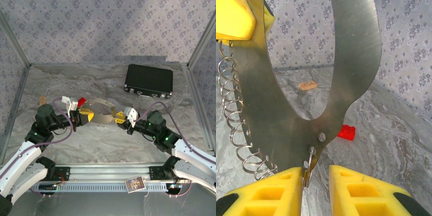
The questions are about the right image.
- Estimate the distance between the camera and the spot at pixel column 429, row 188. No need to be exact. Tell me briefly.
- Depth: 38 centimetres.
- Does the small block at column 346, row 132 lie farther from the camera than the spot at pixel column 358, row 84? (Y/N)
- Y
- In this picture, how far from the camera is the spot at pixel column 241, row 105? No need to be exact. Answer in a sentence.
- It's about 14 centimetres away.
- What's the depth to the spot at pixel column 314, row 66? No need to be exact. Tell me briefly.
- 84 centimetres from the camera.
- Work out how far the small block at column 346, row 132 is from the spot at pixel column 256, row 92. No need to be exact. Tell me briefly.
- Looks like 35 centimetres.
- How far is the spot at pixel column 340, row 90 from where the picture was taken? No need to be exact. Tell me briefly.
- Somewhere near 8 centimetres.
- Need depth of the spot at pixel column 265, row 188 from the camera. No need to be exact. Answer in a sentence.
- The camera is 7 centimetres from the spot at pixel column 265, row 188.
